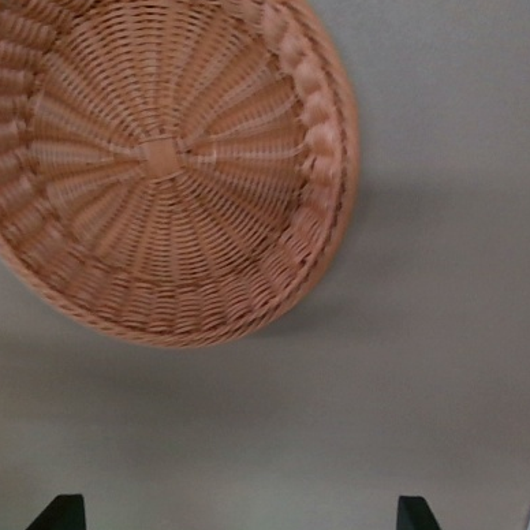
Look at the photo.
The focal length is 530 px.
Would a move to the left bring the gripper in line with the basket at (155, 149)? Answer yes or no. Yes
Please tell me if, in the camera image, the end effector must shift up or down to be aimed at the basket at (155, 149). Up
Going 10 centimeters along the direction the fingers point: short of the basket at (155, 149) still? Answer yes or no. Yes
